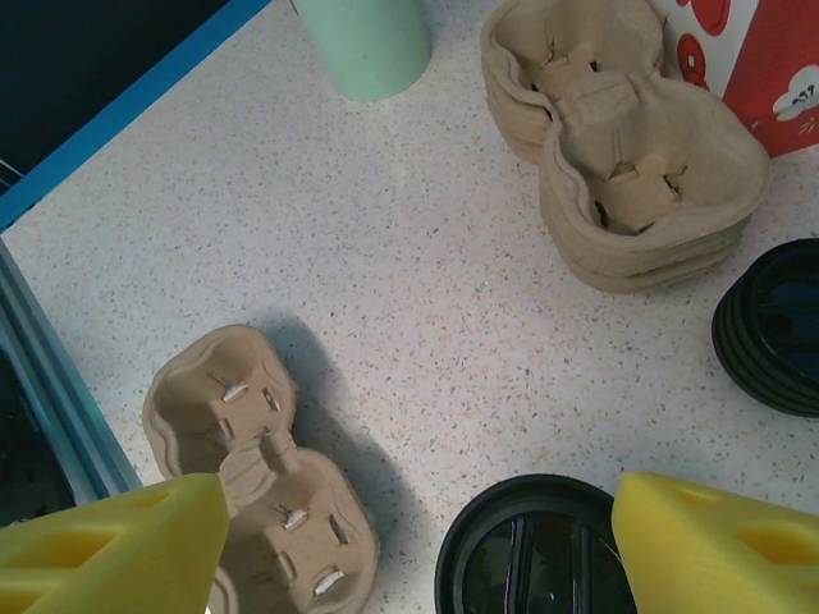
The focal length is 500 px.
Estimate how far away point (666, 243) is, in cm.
24.8
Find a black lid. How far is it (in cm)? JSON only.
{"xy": [538, 551], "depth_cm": 18.8}
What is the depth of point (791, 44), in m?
0.269
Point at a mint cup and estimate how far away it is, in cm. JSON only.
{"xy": [365, 44], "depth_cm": 42.7}
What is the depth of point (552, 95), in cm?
34.8
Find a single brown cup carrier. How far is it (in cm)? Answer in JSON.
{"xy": [262, 493], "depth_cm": 30.6}
